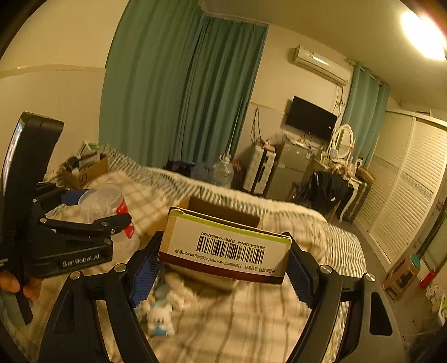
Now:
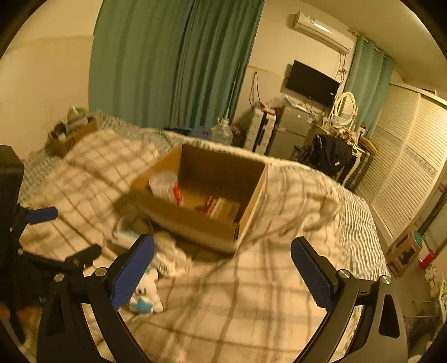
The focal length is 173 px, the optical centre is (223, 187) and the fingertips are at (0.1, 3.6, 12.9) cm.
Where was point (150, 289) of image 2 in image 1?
[166, 319]
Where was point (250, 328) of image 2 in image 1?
[240, 346]
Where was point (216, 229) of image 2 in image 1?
[218, 273]
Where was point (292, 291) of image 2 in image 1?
[274, 320]
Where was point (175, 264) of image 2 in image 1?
[184, 299]
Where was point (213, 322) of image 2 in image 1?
[213, 342]
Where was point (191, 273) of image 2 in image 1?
[196, 306]
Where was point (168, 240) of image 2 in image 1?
[178, 280]
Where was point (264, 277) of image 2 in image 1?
[254, 310]
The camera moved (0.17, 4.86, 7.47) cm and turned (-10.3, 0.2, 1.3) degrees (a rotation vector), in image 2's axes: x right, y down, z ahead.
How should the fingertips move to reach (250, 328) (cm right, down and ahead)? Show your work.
Match in image 1: (240, 346)
Lens distortion: too large to triangulate
Estimated depth ≈ 14.0 cm
Right of the camera ≈ 3.0 cm
Down from the camera ≈ 15.5 cm
From the fingertips = (right, down, depth) − fingertips = (3.0, 15.5, 14.0) − (0.1, 3.6, 12.9) = (2.9, 11.9, 1.1) cm
Is that point where the fingertips would close? no
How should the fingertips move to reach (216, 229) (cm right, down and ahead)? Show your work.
Match in image 1: (218, 273)
Lens distortion: small
Corrected for the turn = (218, 273) rotated by (10.3, -0.2, -1.3) degrees = (219, 237)
Shift in y = 237 − 229 = 8 px, too small to triangulate
Estimated depth ≈ 25.4 cm
Right of the camera = (x − centre x) × depth ÷ focal length = (216 − 223) × 25.4 ÷ 173 = -1.0 cm
Down from the camera = (y − centre y) × depth ÷ focal length = (229 − 187) × 25.4 ÷ 173 = 6.2 cm
From the fingertips = (right, down, depth) − fingertips = (-1.0, 6.2, 25.4) − (0.1, 3.6, 12.9) = (-1.1, 2.6, 12.5) cm
Is that point where the fingertips would close? no
